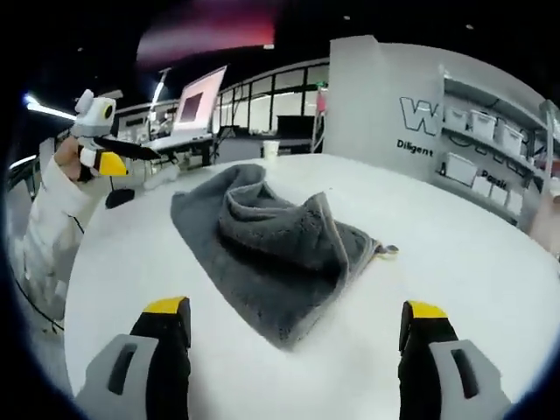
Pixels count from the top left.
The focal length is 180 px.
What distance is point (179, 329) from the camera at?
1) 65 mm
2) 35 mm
1)
